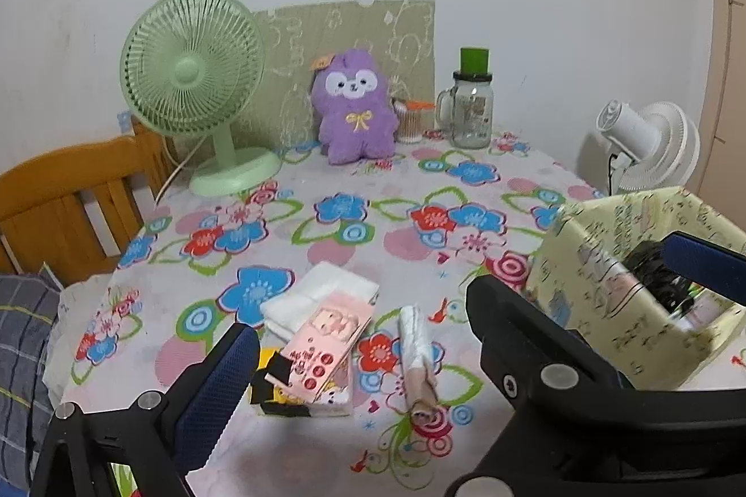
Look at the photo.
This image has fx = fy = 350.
If a printed copy of the photo were rotated by 180 degrees once, where would the green desk fan at (192, 58) be, right or left? right
In a mirrored copy of the camera image, which side of the green desk fan at (192, 58) would the white floor fan at (656, 141) appear on: right or left? left
Moving straight at a fixed speed, which of the purple plush or the green desk fan at (192, 58) would take the camera fewer seconds to touch? the green desk fan
If a cord tied at the lens exactly reached the purple plush, would it be too short for the green desk fan at (192, 58)? no
